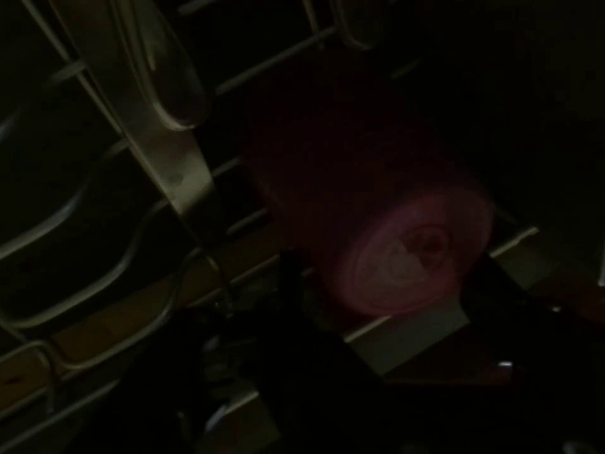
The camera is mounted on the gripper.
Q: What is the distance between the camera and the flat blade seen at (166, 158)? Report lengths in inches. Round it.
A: 7 in.
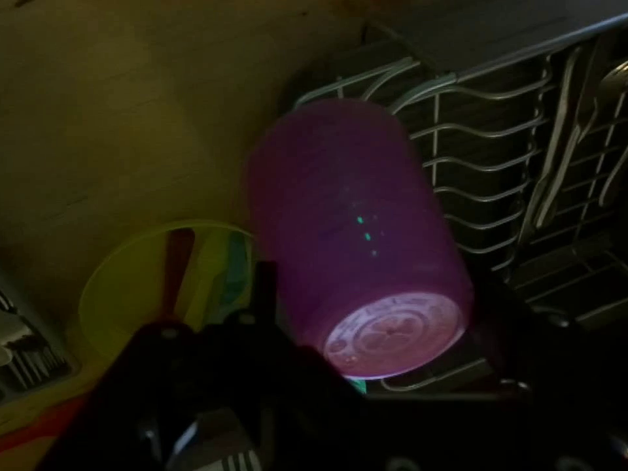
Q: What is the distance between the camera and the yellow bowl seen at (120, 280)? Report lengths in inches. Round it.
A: 16 in.
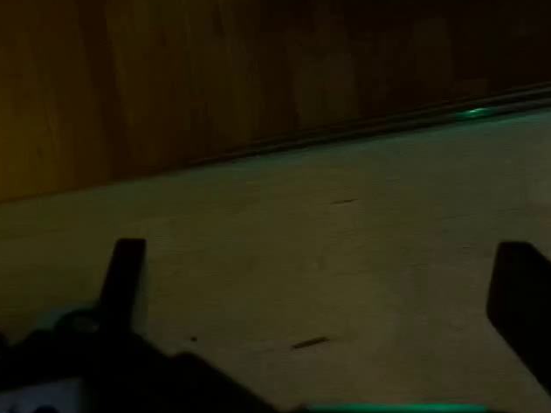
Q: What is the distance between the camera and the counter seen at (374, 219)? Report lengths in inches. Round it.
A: 14 in.
